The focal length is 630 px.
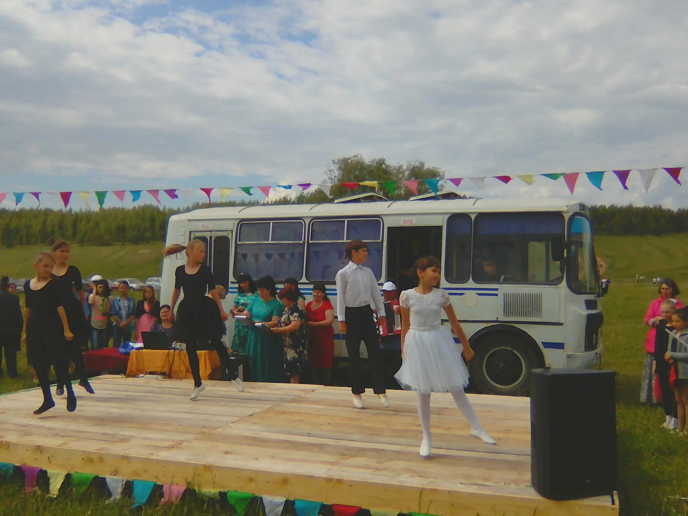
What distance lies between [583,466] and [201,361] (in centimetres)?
572

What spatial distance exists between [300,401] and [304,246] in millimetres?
4504

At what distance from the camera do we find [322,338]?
9.36 metres

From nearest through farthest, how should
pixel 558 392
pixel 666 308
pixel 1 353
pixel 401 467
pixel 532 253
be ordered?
1. pixel 558 392
2. pixel 401 467
3. pixel 666 308
4. pixel 532 253
5. pixel 1 353

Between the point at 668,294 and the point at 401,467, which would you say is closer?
the point at 401,467

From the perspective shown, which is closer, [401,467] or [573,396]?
[573,396]

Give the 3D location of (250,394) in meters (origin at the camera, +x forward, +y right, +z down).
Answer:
(7.16, -1.08, 1.57)

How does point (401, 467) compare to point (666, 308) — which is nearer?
point (401, 467)

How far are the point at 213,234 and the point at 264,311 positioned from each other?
10.0ft

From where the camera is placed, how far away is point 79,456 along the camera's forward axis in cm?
485

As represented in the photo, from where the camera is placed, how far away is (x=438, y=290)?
16.3 feet

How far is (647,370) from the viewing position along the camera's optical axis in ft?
27.9

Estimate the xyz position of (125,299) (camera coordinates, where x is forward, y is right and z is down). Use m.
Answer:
(11.71, -4.09, 0.78)

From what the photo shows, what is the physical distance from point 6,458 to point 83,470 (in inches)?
33.2

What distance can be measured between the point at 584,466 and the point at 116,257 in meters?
76.6

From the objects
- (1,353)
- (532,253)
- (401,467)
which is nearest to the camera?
(401,467)

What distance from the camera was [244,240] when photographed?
11.3 m

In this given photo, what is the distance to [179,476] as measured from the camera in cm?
450

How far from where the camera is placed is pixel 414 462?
4.55 metres

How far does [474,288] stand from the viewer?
9.77m

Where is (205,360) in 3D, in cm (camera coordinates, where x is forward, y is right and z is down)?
(834, -185, 137)

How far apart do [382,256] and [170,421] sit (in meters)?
5.22

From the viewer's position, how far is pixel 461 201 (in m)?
10.2
